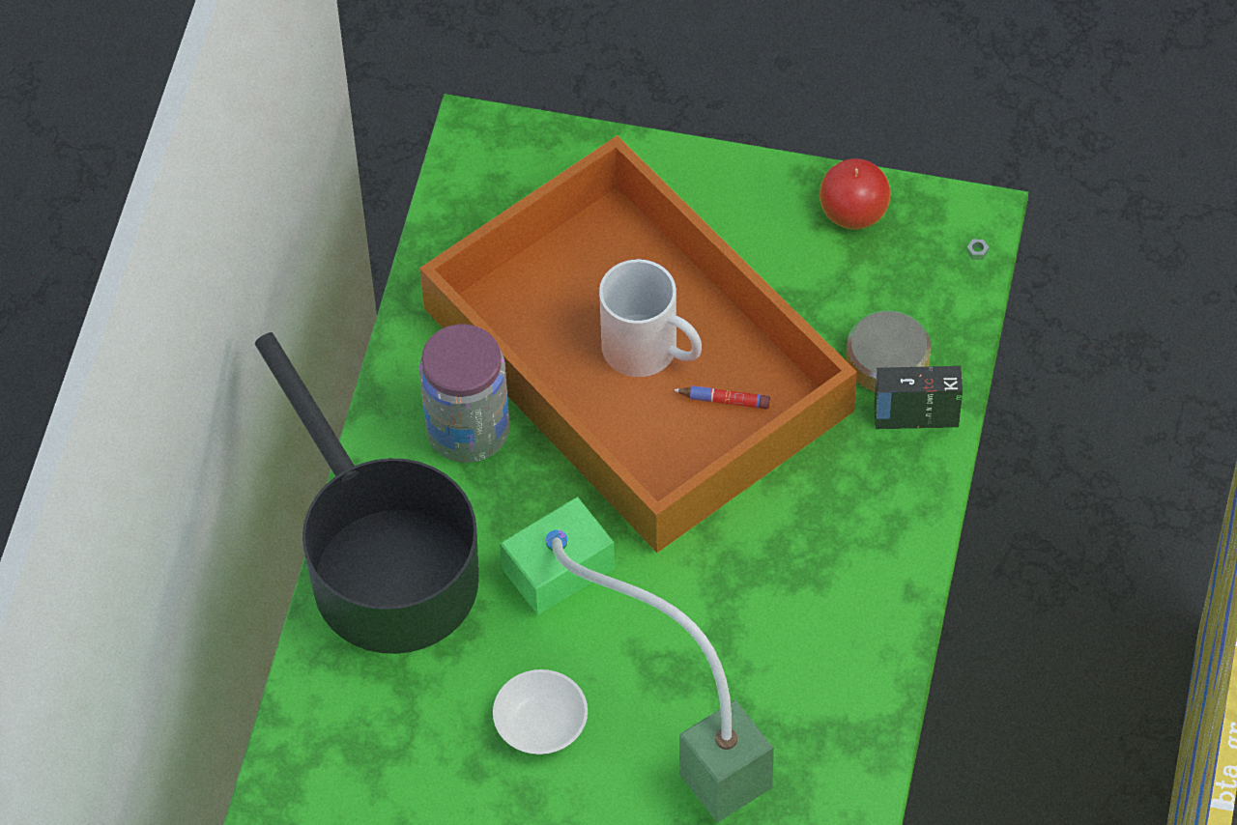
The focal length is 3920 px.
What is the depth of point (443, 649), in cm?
385.3
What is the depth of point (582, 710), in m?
3.793
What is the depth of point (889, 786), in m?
3.765
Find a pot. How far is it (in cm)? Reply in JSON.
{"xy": [383, 538], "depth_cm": 391.6}
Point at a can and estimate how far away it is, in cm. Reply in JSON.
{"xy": [886, 345], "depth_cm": 398.9}
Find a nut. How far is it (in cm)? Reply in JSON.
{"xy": [977, 244], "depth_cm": 408.9}
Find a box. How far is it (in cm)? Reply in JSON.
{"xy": [918, 397], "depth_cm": 392.7}
